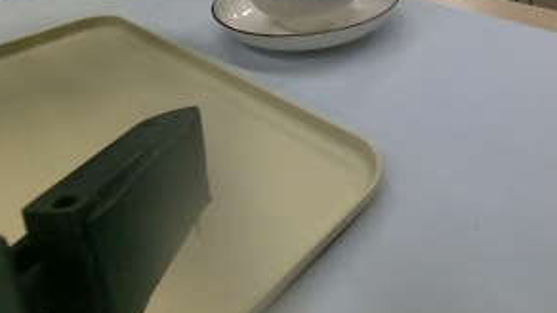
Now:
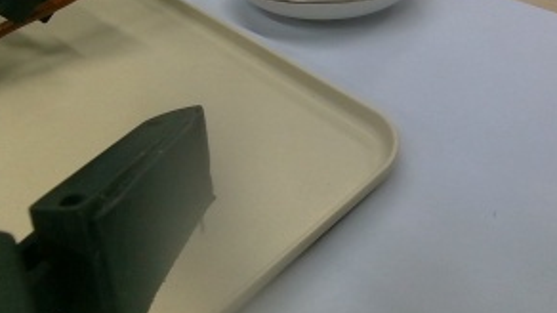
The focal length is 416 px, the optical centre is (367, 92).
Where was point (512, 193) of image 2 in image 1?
[495, 206]
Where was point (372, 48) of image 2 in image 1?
[355, 74]
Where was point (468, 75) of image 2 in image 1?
[448, 93]
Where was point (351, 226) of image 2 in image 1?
[341, 250]
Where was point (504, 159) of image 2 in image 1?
[487, 173]
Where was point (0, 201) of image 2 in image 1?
hidden
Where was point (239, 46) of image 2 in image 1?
[225, 82]
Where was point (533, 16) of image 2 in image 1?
[509, 31]
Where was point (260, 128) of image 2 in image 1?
[248, 162]
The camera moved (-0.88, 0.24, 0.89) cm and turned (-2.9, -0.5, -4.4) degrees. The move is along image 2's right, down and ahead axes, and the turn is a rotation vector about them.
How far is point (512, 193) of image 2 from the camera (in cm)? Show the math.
In image 1: (495, 206)
Lens distortion: small
Without the rotation = (495, 206) rotated by (2.9, 0.5, 4.4) degrees = (489, 193)
Shift in x = 489 - 512 = -23 px
Pixels from centre = 489 - 367 = 122 px
Depth = (focal length * move right - pixels from centre * move ahead) / shift = (416 * (-0.88) - 122 * 0.89) / (-23) = (-366.08 - 108.58) / (-23) = -474.66 / (-23) = 20.6 cm
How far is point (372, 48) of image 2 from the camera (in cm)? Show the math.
In image 1: (355, 74)
Lens distortion: small
Without the rotation = (355, 74) rotated by (2.9, 0.5, 4.4) degrees = (361, 52)
Shift in x = 361 - 372 = -11 px
Pixels from centre = 361 - 367 = -6 px
Depth = (focal length * move right - pixels from centre * move ahead) / shift = (416 * (-0.88) - (-6) * 0.89) / (-11) = (-366.08 - (-5.34)) / (-11) = -360.74 / (-11) = 32.8 cm
